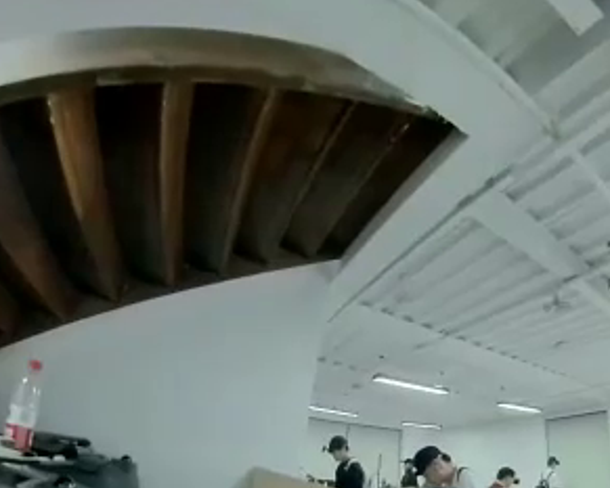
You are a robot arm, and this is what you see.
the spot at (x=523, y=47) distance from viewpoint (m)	1.0
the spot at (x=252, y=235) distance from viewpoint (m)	1.8
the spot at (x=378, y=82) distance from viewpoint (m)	1.0
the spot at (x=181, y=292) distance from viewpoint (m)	1.8
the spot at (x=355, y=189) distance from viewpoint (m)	1.6
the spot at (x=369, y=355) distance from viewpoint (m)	3.7
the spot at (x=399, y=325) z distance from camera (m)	3.0
